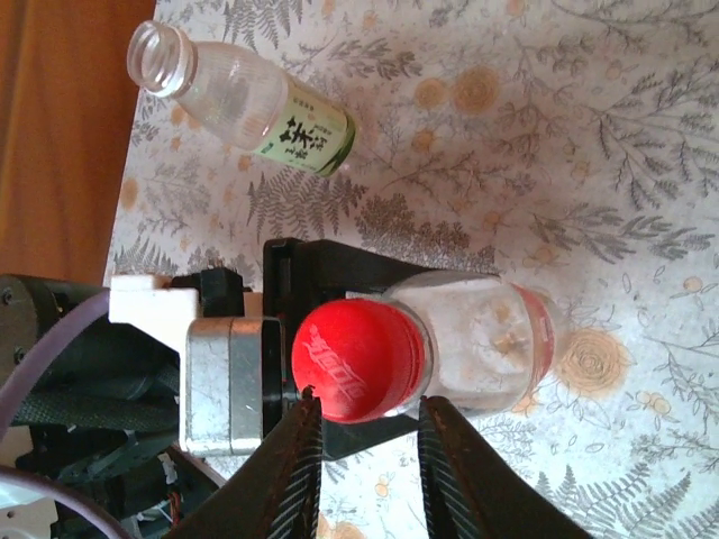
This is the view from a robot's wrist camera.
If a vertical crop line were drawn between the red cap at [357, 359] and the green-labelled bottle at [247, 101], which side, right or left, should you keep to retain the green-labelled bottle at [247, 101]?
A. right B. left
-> B
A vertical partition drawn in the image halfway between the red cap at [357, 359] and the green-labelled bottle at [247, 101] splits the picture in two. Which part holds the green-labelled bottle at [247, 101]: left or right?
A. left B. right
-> A
